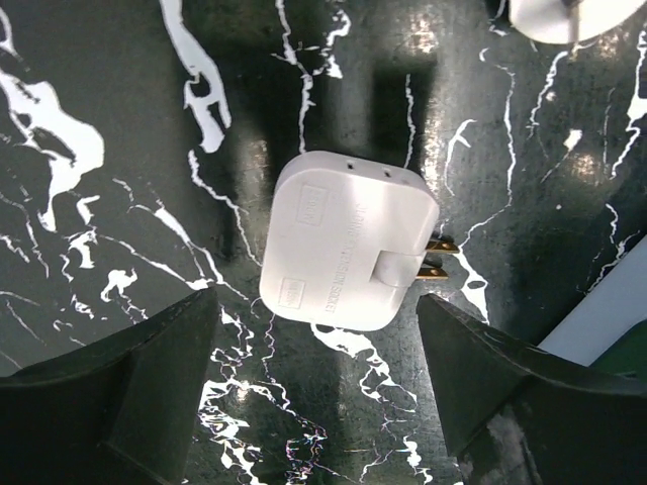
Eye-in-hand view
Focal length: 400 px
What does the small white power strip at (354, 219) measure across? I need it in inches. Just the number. 2.2
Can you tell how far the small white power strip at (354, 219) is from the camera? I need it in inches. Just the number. 5.1
